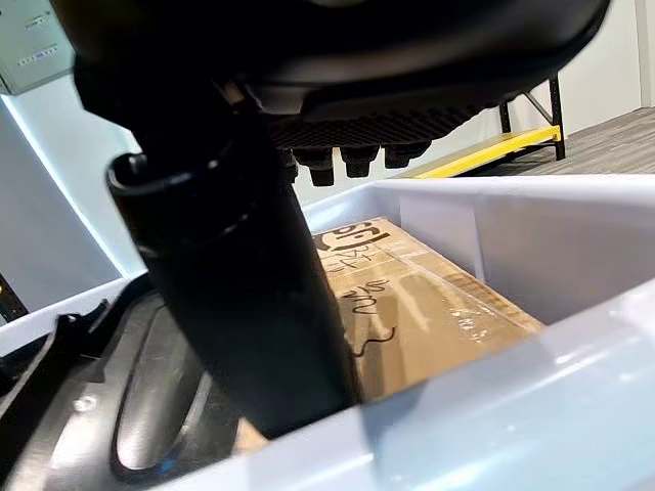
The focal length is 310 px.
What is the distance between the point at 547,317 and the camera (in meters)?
0.16

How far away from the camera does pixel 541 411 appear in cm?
6.9

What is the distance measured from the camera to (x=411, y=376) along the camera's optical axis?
0.395 feet

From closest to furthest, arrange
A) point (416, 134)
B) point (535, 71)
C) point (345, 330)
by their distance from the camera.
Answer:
point (535, 71), point (416, 134), point (345, 330)

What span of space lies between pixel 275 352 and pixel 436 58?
6.2 centimetres

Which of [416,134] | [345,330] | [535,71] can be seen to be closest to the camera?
[535,71]

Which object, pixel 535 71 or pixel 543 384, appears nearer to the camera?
pixel 535 71

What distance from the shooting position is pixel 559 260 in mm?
154

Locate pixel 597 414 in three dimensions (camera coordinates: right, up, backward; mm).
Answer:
(59, -35, -66)

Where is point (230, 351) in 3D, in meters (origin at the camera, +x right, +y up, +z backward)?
(-0.020, -0.021, -0.067)

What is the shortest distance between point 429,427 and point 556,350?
0.04 metres

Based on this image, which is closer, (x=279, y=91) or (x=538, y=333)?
(x=279, y=91)

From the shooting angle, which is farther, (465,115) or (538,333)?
(538,333)

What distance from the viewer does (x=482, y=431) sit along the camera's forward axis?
0.07 m

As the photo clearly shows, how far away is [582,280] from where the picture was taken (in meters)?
0.14

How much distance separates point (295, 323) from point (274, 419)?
0.103 ft

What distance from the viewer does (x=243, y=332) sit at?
0.07m

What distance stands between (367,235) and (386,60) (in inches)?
7.65

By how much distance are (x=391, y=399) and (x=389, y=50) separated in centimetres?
7.7

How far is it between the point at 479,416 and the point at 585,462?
0.02 m

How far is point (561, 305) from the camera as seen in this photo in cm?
15.6

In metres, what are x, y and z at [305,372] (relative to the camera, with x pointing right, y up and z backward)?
(-0.005, -0.028, -0.073)

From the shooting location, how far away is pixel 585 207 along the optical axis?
0.14 meters
